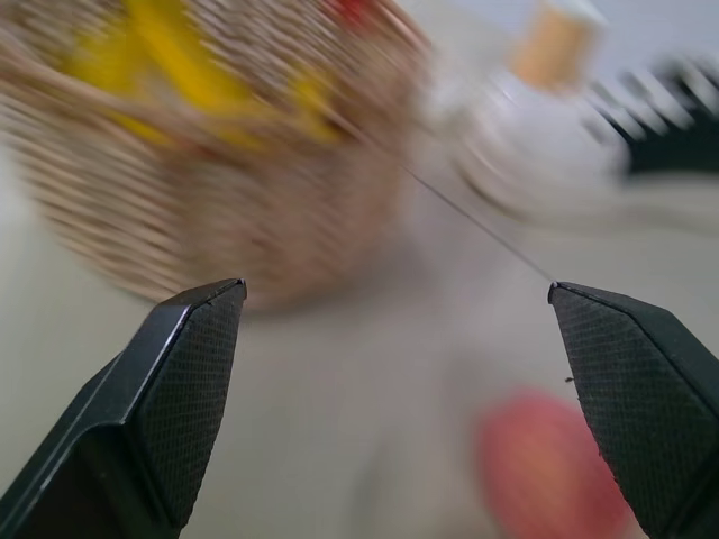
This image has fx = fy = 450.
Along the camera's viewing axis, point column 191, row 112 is 5 inches out.
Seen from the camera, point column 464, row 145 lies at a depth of 12 inches.
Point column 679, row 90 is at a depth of 11 inches.
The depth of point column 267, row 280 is 8 inches.
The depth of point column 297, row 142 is 6 inches.
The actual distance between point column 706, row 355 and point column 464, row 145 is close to 10 inches.
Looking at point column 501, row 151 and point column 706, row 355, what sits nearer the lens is point column 706, row 355.
